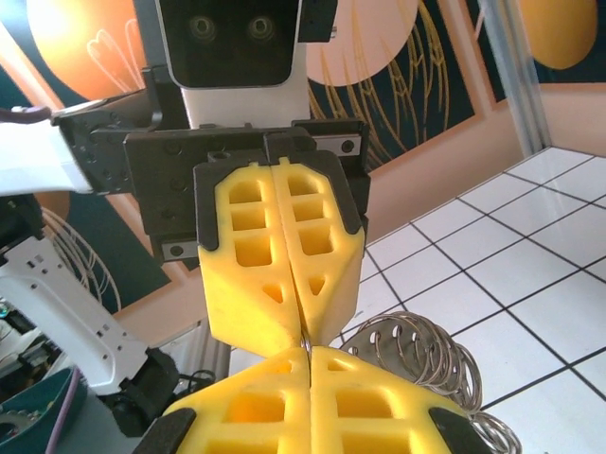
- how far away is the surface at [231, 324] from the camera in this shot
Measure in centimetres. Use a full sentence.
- The distance from the camera to the surface at [231, 324] is 11.0 centimetres.
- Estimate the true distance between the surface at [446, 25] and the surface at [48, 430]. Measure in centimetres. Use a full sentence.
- The estimated distance from the surface at [48, 430] to the surface at [446, 25] is 94.6 centimetres.
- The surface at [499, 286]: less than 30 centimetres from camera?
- No
